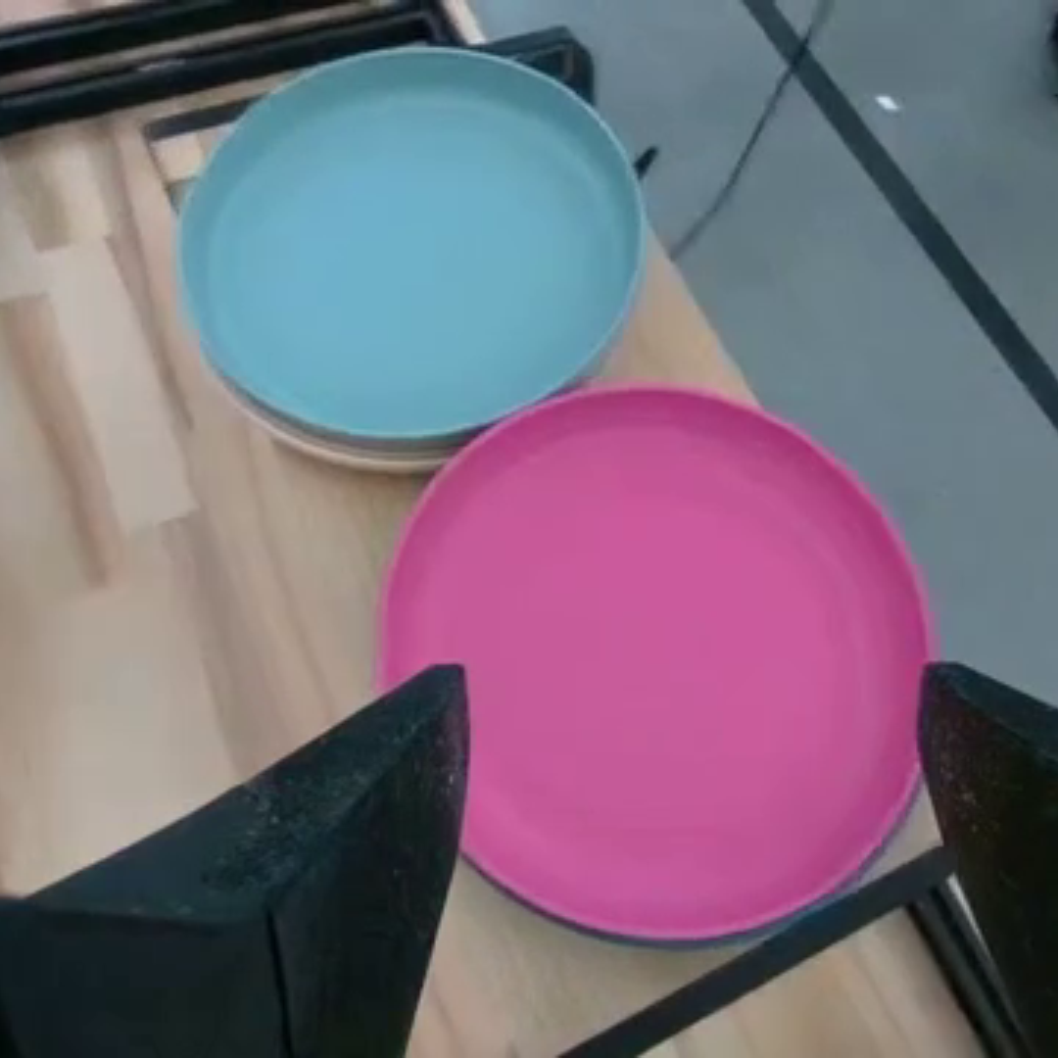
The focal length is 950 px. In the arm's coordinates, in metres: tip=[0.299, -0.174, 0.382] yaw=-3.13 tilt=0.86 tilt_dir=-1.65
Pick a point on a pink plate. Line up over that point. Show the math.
Pink plate: at (653, 653)
Spot straight below the gripper: (581, 912)
Offset right in the picture ≈ 0.026 m
Offset up in the picture ≈ 0.094 m
Picture right, in the arm's axes = (cos(yaw), sin(yaw)) = (cos(-3.13), sin(-3.13)) = (-1.000, -0.012)
Picture up, in the arm's axes = (-sin(yaw), cos(yaw)) = (0.012, -1.000)
Move = offset right × picture right + offset up × picture up = 0.026 × (-1.000, -0.012) + 0.094 × (0.012, -1.000) = (-0.025, -0.094) m
Target = tip + move = (0.299, -0.174) + (-0.025, -0.094) = (0.274, -0.268) m
Distance to move = √((-0.025)² + (-0.094)²) = 0.097 m
Lined up to begin with (within 0.02 m)? 0.097 ≥ 0.02, so no
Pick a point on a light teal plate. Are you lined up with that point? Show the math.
Light teal plate: at (407, 239)
Spot straight below the gripper: (581, 912)
Offset right in the picture ≈ -0.082 m
Offset up in the picture ≈ 0.268 m
Picture right, in the arm's axes = (cos(yaw), sin(yaw)) = (cos(-3.13), sin(-3.13)) = (-1.000, -0.012)
Picture up, in the arm's axes = (-sin(yaw), cos(yaw)) = (0.012, -1.000)
Move = offset right × picture right + offset up × picture up = -0.082 × (-1.000, -0.012) + 0.268 × (0.012, -1.000) = (0.085, -0.267) m
Target = tip + move = (0.299, -0.174) + (0.085, -0.267) = (0.384, -0.441) m
Distance to move = √(0.085² + (-0.267)²) = 0.280 m
Lined up (within 0.02 m)? 0.280 ≥ 0.02, so no
